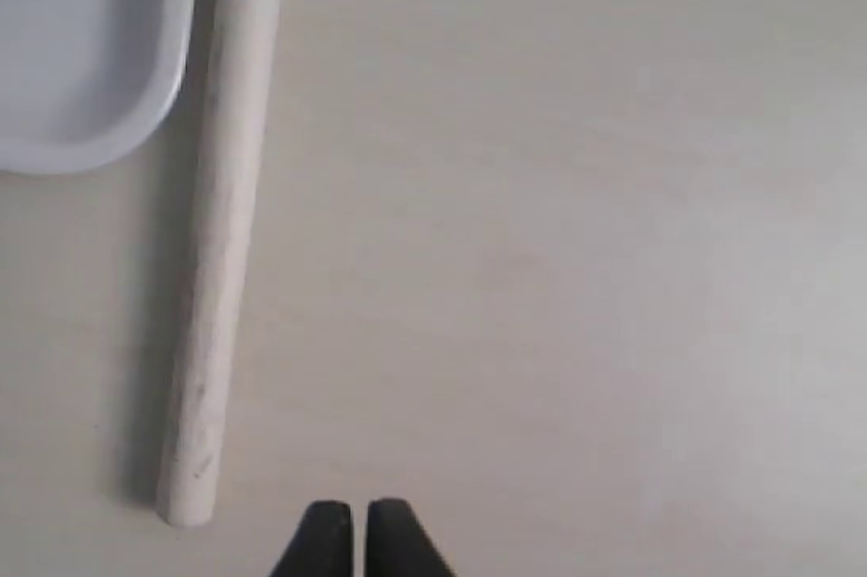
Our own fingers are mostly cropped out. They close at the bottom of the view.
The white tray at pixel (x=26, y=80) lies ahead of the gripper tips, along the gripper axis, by 93 mm.
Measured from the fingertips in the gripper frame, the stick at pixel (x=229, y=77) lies 30 mm to the left, 67 mm up and 97 mm forward.
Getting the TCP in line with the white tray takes 75 mm to the left and 66 mm up.
